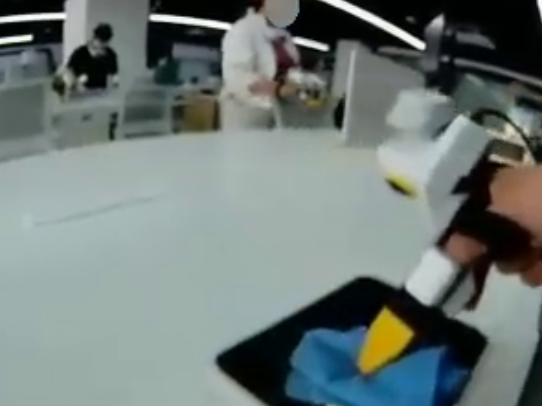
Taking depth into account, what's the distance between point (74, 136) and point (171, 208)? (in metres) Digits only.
2.487
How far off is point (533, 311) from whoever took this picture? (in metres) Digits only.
0.413
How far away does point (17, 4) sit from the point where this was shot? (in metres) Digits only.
4.474
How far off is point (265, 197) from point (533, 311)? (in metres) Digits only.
0.470
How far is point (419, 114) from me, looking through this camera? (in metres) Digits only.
0.252
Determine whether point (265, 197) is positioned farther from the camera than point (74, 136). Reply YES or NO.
NO
